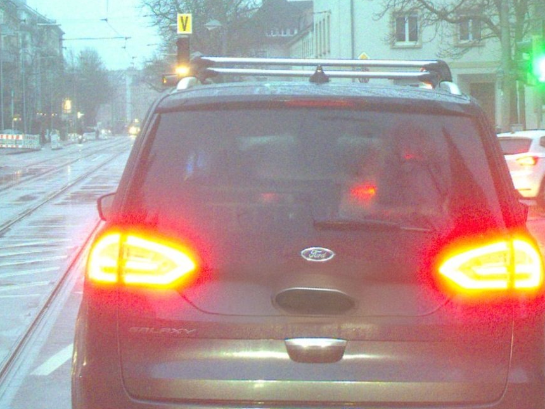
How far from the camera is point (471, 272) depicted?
759cm

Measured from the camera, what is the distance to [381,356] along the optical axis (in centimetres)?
751

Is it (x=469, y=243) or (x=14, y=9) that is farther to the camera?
(x=14, y=9)

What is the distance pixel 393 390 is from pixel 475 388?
0.28 m

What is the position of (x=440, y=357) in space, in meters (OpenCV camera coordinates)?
(0.58, 0.53, 7.52)

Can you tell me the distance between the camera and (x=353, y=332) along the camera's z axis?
7.55m

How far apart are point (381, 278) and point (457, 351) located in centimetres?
37

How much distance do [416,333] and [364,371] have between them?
240 millimetres

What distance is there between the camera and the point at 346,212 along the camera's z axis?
7.61 metres

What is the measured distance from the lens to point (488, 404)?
7543mm

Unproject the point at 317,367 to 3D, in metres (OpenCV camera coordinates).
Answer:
(0.16, 0.56, 7.52)

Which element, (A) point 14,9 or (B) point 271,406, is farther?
(A) point 14,9

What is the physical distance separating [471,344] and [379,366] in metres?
0.35

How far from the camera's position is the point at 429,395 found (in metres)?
7.50

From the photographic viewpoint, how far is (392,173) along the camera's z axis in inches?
298

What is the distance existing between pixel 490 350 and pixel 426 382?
0.26 m

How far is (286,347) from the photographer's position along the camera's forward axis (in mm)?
7513

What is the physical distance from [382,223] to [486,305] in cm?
47

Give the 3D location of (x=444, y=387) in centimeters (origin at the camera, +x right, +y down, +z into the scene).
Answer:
(60, 63, 752)

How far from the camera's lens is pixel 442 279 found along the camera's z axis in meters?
7.52

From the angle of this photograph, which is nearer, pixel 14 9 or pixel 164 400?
pixel 164 400
